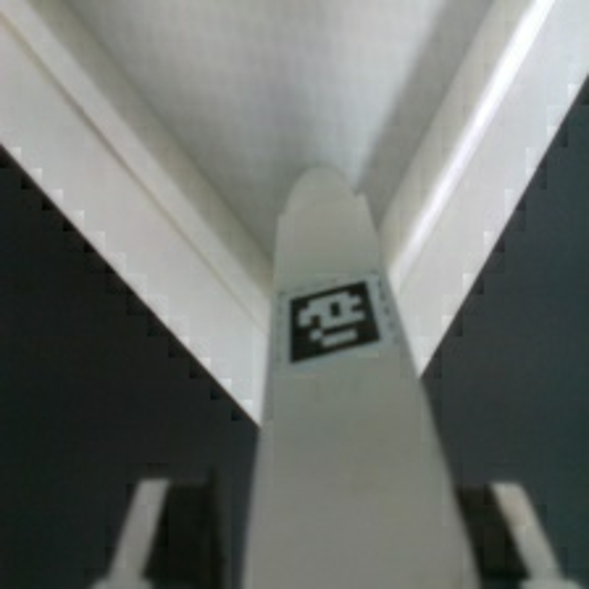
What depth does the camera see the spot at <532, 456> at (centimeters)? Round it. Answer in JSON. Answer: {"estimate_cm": 21}
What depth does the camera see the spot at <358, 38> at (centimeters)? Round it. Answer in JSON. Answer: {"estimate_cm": 17}
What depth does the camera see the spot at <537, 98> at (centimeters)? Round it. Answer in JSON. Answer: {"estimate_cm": 15}
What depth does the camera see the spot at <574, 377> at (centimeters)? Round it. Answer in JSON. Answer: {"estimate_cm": 21}
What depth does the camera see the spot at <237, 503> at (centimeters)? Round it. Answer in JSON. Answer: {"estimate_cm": 21}
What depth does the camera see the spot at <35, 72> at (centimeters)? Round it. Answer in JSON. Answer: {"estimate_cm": 14}
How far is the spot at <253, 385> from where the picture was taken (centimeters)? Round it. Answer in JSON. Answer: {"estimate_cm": 17}
